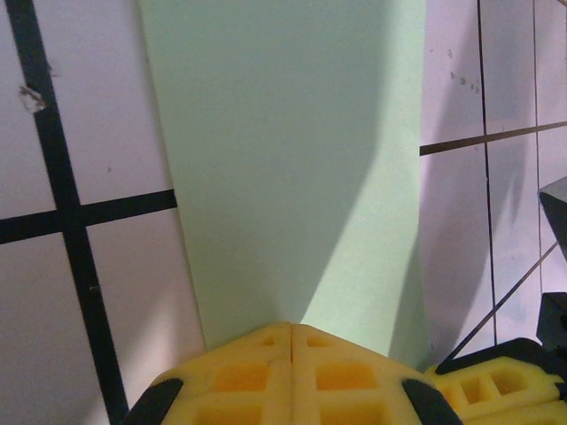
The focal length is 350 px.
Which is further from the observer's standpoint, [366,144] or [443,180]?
[443,180]

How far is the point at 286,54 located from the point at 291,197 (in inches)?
1.53

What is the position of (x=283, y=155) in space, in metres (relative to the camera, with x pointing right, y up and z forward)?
(0.000, 0.016, 0.096)

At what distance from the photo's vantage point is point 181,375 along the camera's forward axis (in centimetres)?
6.6

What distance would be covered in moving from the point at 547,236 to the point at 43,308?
0.335 m

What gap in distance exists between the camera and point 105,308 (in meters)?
0.067

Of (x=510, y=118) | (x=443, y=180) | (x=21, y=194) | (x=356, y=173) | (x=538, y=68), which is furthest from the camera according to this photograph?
(x=538, y=68)

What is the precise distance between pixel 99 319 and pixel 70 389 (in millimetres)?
13

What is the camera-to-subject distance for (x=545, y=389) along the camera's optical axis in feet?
0.374

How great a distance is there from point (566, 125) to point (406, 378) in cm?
35.7

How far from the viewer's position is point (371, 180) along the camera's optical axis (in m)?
0.122

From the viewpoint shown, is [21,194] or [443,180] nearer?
[21,194]

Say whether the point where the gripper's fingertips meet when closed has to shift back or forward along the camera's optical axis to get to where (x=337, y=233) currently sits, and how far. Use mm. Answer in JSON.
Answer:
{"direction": "forward", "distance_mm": 17}

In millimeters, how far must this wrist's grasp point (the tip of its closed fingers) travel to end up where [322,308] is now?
18

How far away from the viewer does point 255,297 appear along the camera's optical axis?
0.298 feet

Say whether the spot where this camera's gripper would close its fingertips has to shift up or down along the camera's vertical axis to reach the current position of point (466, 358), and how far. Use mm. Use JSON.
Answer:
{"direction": "down", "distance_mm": 23}

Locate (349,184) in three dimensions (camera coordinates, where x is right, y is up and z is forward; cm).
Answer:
(2.2, 1.0, 11.4)

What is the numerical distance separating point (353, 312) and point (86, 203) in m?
0.088

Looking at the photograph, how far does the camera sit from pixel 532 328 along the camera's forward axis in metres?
0.259

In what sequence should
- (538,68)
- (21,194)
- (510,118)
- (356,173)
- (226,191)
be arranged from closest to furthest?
(21,194) → (226,191) → (356,173) → (510,118) → (538,68)

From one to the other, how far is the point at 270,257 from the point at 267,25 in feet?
0.200

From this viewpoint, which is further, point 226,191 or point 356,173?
point 356,173

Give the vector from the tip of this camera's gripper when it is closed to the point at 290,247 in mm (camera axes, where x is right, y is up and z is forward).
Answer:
(1, 25, 4)

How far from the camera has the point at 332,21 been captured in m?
0.107

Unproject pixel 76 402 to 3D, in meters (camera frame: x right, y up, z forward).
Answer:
(-0.038, -0.035, 0.065)

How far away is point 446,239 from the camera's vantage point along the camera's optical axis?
0.531 feet

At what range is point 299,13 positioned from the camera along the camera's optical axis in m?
0.098
